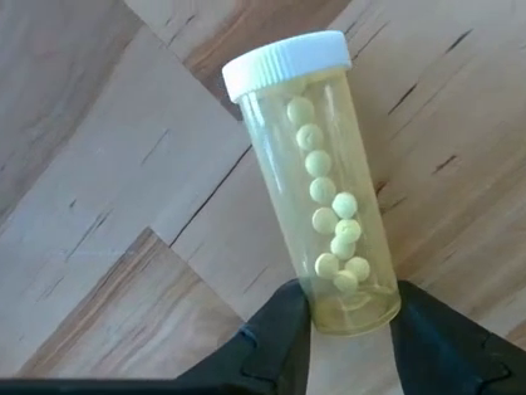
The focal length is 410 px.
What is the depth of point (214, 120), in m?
0.104
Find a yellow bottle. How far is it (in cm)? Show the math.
Position in the image: (285, 79)
Edges: (279, 42), (362, 332)
Size in the image = √((362 − 279)² + (332 − 42)²) = 302 px
Actual size ≈ 6.3 cm
Distance = focal length × actual size / size in the image = 410 × 6.3 / 302 = 8.6 cm
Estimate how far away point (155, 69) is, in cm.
10.3
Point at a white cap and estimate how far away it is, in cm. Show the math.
Position in the image: (310, 52)
Edges: (225, 80), (346, 45)
Size in the image = √((346 − 225)² + (80 − 45)²) = 126 px
Actual size ≈ 2.6 cm
Distance = focal length × actual size / size in the image = 410 × 2.6 / 126 = 8.5 cm
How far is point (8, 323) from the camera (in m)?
0.136
